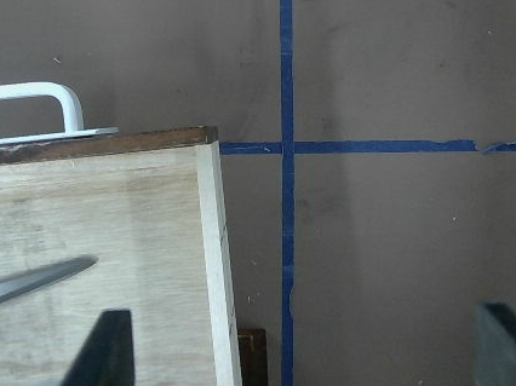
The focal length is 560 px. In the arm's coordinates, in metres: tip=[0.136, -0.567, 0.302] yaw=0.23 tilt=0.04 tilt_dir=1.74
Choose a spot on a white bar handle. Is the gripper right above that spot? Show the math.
White bar handle: at (63, 93)
Spot straight below the gripper: (275, 160)
Gap right in the picture ≈ -0.121 m
Gap up in the picture ≈ 0.062 m
Picture right, in the arm's axes = (cos(yaw), sin(yaw)) = (cos(0.23), sin(0.23)) = (0.974, 0.228)
Picture up, in the arm's axes = (-sin(yaw), cos(yaw)) = (-0.228, 0.974)
Move = gap right × picture right + gap up × picture up = -0.121 × (0.974, 0.228) + 0.062 × (-0.228, 0.974) = (-0.132, 0.033) m
Goal = tip + move = (0.136, -0.567) + (-0.132, 0.033) = (0.004, -0.534) m
Distance to move = √((-0.132)² + 0.033²) = 0.136 m
Lined up (within 0.02 m)? 0.136 ≥ 0.02, so no
